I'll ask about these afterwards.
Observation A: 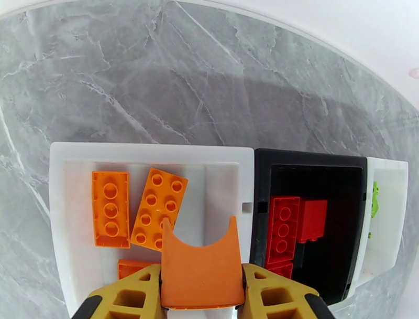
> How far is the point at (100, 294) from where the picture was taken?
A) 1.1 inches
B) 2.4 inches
B
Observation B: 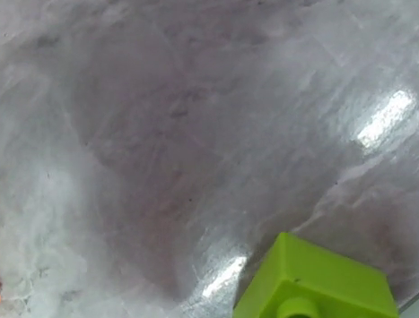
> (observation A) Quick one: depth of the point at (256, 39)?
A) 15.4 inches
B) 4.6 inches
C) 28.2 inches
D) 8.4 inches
D
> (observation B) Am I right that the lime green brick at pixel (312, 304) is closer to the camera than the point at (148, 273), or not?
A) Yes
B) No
A
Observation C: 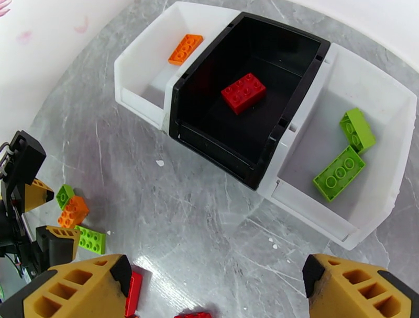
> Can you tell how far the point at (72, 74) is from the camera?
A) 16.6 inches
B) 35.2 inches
A
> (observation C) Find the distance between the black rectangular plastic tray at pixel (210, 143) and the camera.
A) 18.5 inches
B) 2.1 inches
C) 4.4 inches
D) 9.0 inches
D
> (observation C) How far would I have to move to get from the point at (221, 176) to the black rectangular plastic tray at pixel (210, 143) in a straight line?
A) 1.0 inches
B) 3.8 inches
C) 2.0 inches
C
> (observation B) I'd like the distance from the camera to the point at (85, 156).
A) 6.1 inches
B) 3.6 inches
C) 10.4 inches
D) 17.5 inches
B
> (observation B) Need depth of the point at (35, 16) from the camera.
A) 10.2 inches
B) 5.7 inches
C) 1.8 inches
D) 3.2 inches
D
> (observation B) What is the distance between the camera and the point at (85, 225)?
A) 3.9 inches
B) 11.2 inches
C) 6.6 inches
A
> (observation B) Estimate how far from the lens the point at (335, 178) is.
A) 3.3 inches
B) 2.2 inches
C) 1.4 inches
A
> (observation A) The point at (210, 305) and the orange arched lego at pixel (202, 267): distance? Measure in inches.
0.6 inches
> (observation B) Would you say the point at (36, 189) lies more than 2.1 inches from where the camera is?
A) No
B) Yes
B
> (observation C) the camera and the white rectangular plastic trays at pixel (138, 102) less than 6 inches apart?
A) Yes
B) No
B
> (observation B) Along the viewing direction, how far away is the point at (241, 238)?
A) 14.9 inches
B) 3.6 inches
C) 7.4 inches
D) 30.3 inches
B
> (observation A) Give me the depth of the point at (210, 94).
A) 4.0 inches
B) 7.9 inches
B
